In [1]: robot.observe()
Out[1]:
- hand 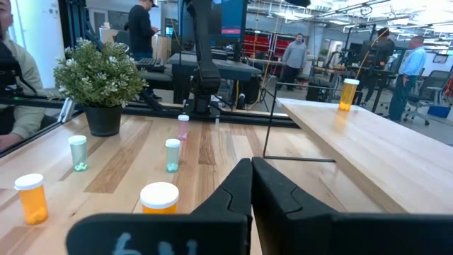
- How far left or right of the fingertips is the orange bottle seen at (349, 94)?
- 227 mm right
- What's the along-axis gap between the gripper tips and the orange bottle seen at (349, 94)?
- 355 mm
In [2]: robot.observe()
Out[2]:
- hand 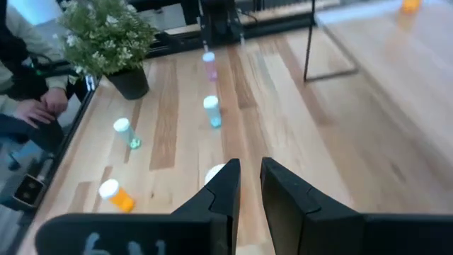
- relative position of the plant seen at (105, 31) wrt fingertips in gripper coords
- 239 mm left, 77 mm up and 357 mm forward
